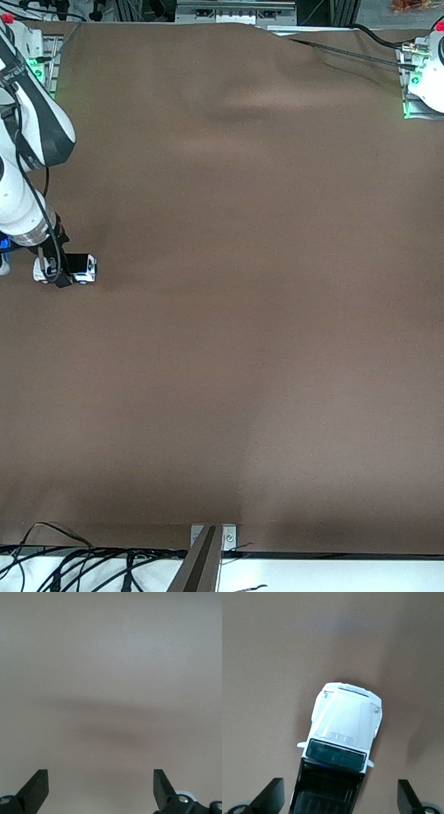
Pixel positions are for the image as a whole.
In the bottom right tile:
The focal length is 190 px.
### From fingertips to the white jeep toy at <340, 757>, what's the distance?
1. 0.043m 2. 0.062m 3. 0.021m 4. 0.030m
1

